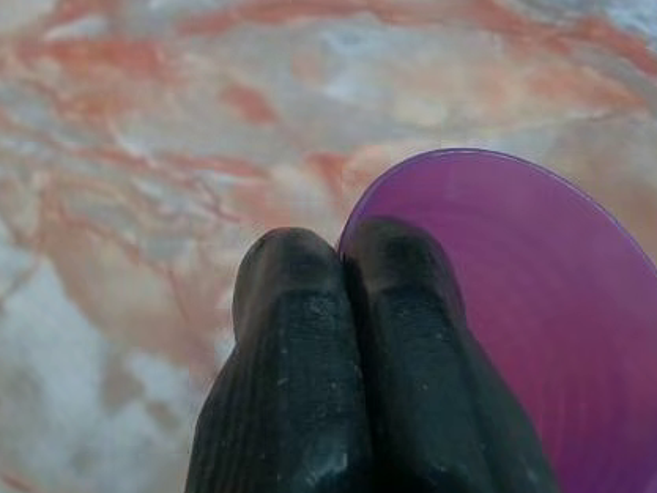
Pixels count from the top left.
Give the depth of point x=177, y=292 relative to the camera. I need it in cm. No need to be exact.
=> 21
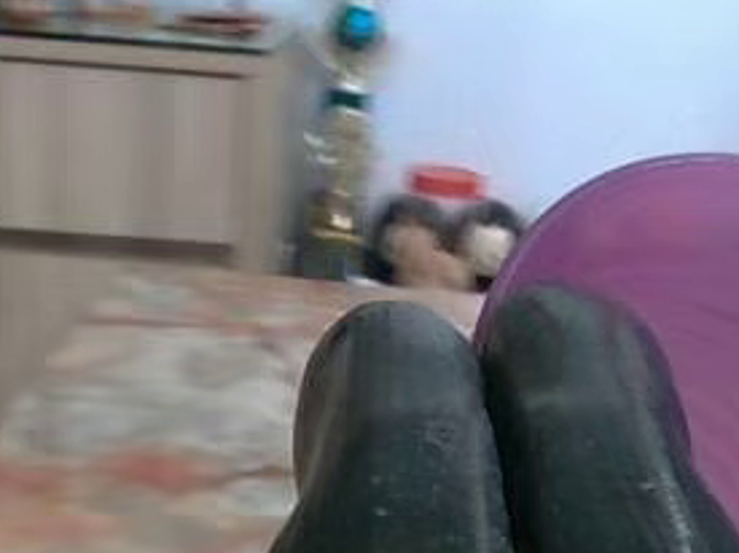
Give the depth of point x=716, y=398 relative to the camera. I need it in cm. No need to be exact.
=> 14
